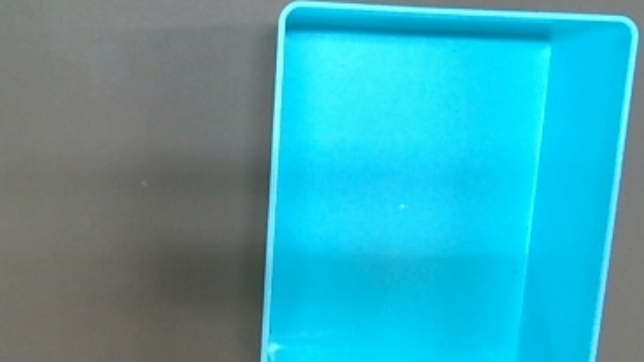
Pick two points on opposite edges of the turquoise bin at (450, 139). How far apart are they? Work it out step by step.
Physical size ≈ 25.3 cm
Opposite edges: (268, 221), (609, 239)
Size in the image = √((609 - 268)² + (239 - 221)²) = 341 px
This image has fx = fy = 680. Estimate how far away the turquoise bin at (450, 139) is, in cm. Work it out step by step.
Distance from the camera = focal length × physical size / size in the image = 680 × 25.3 / 341 = 50.5 cm
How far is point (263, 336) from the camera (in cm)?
49.6
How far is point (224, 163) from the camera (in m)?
0.559
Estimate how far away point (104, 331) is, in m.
0.580
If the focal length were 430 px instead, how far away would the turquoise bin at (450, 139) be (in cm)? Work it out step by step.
Distance from the camera = focal length × physical size / size in the image = 430 × 25.3 / 341 = 31.9 cm
